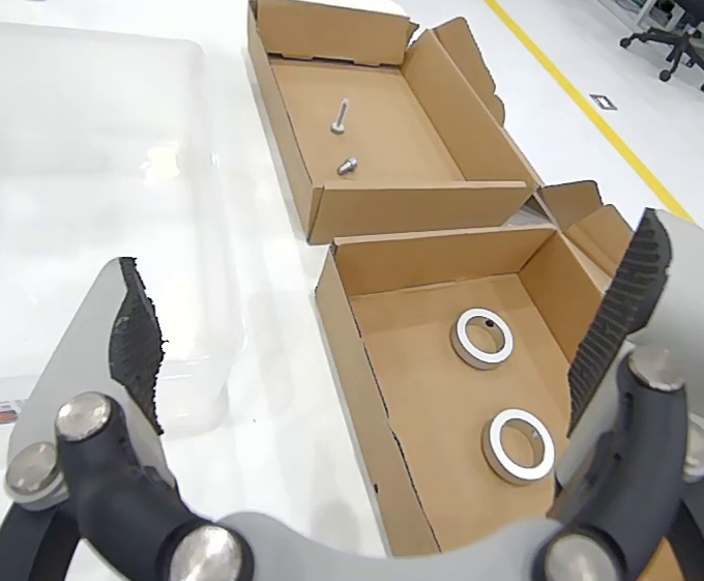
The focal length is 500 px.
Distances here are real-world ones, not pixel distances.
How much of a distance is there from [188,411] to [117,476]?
27.5 centimetres

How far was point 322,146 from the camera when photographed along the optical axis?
51.9 centimetres

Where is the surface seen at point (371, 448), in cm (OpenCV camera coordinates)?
(0.9, 9.8, 32.4)

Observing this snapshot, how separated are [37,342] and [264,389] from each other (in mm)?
144

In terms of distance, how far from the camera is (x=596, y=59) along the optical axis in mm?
2632

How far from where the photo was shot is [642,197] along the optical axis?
6.266 feet

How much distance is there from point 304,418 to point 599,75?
9.449 feet

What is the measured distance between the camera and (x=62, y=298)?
14.11 inches

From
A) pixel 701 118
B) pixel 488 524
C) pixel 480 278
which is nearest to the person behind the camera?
pixel 488 524

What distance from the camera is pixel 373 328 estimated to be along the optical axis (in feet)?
1.308

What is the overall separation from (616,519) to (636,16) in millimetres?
4304

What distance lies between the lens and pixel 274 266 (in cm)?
41.5

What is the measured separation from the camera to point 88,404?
0.277 ft

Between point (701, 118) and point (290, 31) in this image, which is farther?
point (701, 118)

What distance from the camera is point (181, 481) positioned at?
1.024 ft

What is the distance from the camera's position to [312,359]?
37.4cm

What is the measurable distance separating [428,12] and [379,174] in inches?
93.49

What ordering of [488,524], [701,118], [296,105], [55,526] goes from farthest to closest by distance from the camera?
[701,118], [296,105], [488,524], [55,526]

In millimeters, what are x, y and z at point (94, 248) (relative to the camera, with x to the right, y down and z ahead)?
(-194, -32, 386)

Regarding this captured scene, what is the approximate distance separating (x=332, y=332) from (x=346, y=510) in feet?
0.374

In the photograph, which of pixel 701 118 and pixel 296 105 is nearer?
pixel 296 105

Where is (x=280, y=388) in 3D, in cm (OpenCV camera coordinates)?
(-5.2, 6.7, 35.8)

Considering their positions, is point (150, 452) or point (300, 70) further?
point (300, 70)
